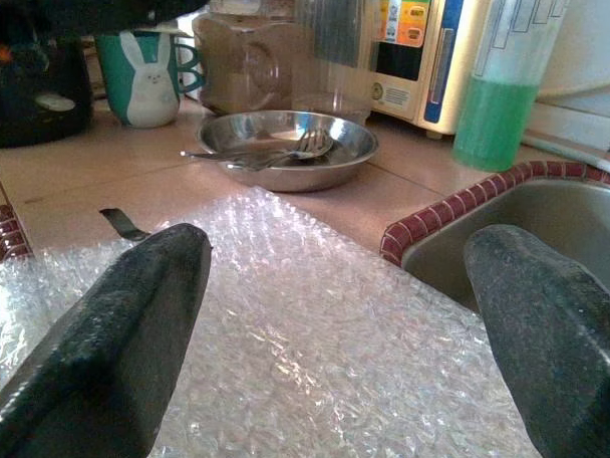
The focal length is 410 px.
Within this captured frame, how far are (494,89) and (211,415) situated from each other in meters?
0.36

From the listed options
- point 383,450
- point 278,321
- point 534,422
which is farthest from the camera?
point 278,321

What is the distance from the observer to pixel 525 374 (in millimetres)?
74

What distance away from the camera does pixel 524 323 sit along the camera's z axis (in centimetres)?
7.4

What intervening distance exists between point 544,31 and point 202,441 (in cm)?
38.6

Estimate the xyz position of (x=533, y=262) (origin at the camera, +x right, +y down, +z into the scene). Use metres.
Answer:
(0.044, 0.006, 0.076)

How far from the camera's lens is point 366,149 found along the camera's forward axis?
36.9 cm

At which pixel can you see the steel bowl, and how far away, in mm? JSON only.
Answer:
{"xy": [306, 176], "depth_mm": 312}

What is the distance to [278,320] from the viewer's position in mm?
180

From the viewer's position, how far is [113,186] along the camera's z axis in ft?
1.08

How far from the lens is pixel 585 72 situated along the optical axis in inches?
17.85

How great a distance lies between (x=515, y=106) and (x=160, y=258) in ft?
1.24

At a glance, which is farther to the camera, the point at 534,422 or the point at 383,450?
the point at 383,450

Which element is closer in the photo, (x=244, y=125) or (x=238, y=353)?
(x=238, y=353)

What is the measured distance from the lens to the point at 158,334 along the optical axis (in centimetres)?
6.9

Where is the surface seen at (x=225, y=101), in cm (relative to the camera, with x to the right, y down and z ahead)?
(-9.3, -14.9, 46.7)

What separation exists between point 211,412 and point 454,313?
0.11 m

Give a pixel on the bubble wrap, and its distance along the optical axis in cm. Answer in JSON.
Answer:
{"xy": [317, 318], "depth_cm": 18.2}

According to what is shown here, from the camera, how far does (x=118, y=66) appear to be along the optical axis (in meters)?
0.41

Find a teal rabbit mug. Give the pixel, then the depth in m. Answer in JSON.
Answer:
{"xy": [150, 78], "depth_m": 0.425}
